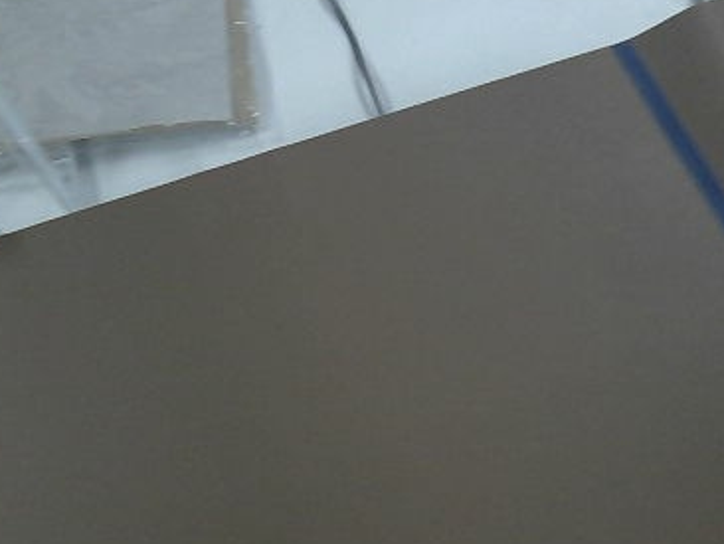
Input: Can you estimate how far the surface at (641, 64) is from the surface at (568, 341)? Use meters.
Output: approximately 0.162 m
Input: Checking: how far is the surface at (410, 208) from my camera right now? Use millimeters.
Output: approximately 455 mm
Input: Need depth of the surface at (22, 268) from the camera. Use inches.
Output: approximately 18.3 in
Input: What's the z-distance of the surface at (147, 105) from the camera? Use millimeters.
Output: approximately 557 mm
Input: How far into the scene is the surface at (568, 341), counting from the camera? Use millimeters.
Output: approximately 415 mm
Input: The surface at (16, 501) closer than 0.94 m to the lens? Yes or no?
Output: yes
